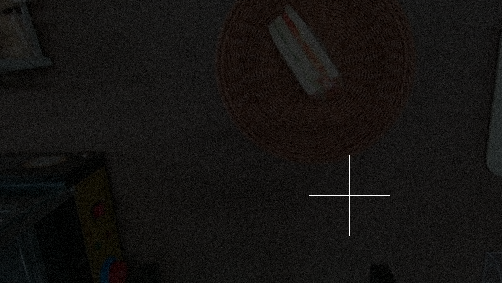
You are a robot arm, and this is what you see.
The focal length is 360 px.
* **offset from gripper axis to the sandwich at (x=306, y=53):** Right: 3 centimeters; up: 13 centimeters
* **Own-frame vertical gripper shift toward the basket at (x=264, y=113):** Up
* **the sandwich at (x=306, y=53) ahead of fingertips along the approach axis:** 34 centimeters
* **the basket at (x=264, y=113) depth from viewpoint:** 59 centimeters
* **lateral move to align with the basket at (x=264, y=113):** Left: 3 centimeters
